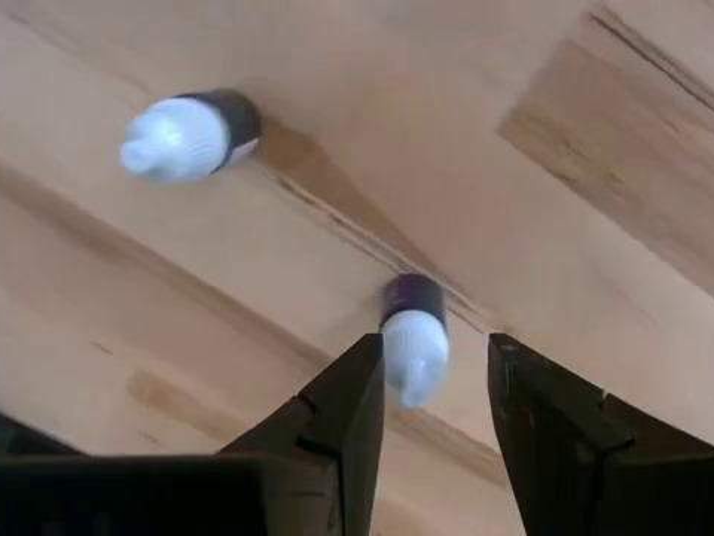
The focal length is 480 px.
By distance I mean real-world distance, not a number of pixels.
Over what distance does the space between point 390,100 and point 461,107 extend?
0.02 metres

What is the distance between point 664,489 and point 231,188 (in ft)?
0.41

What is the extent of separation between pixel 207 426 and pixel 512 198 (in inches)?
5.20

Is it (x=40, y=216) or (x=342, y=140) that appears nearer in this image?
(x=342, y=140)

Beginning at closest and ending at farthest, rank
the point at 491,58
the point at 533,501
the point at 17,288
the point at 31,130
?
the point at 533,501 → the point at 491,58 → the point at 31,130 → the point at 17,288

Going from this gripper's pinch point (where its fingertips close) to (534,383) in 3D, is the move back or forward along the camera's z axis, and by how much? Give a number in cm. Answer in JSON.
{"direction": "back", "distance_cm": 3.1}

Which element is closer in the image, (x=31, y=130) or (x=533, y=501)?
(x=533, y=501)

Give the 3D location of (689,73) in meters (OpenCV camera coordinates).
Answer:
(0.084, -0.049, 0.115)

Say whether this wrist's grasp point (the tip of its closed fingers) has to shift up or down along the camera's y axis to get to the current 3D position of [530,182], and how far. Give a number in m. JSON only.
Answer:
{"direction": "up", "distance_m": 0.043}

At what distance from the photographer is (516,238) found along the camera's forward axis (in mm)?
137

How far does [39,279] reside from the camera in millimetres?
163

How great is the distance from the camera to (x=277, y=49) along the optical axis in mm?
126

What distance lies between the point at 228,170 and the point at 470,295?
0.263 feet

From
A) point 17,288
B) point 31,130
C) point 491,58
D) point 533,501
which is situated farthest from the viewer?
point 17,288

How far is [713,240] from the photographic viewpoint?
12.9 centimetres

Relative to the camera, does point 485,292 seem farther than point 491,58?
Yes

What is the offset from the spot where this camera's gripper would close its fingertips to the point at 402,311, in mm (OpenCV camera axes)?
(-7, -8, 19)

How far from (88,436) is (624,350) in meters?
0.19

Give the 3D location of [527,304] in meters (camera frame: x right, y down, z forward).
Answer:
(0.052, 0.011, 0.144)

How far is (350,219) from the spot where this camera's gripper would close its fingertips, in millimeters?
51

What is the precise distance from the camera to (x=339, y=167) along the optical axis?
0.14m

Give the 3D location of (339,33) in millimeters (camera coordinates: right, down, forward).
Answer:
(-4, -59, 123)

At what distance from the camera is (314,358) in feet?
0.53

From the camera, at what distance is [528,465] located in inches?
3.09

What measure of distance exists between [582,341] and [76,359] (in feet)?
0.56

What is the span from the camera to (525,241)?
137 mm

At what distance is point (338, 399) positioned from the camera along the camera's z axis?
0.07 metres
